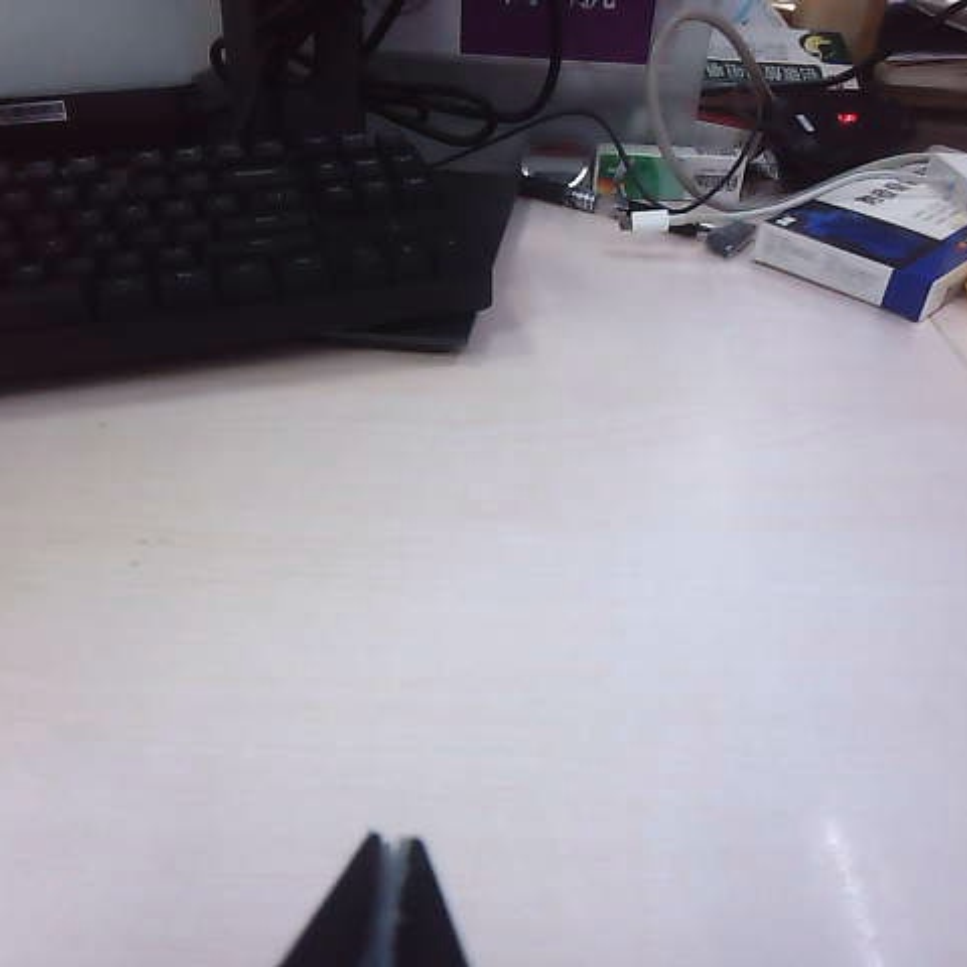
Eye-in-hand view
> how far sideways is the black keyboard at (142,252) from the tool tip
left: 13.7 centimeters
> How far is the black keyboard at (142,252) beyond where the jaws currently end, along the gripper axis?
32.0 centimeters
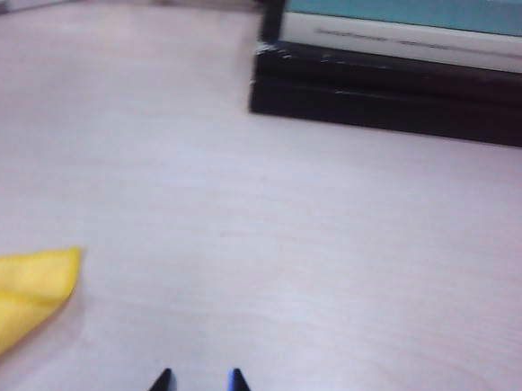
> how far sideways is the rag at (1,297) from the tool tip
left: 10.3 centimeters
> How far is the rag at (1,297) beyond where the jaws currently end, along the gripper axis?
7.7 centimeters
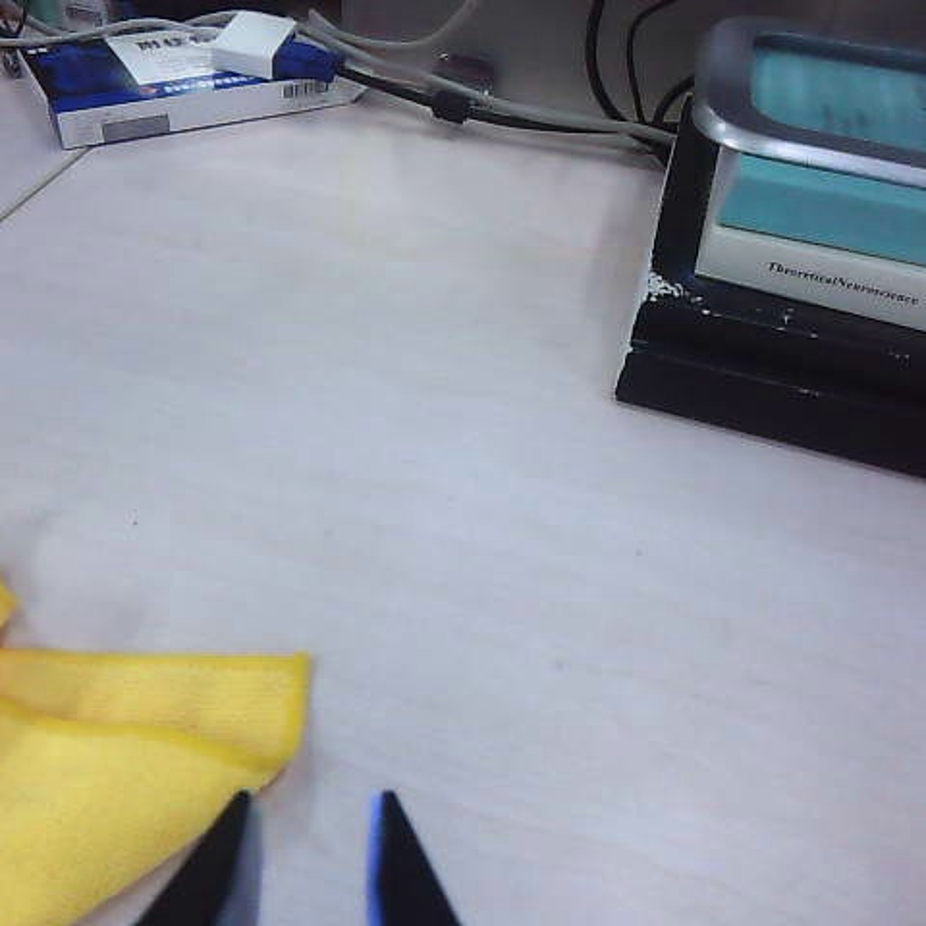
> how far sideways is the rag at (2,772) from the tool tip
left: 9.9 centimeters
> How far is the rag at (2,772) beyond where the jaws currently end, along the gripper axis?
9.5 centimeters
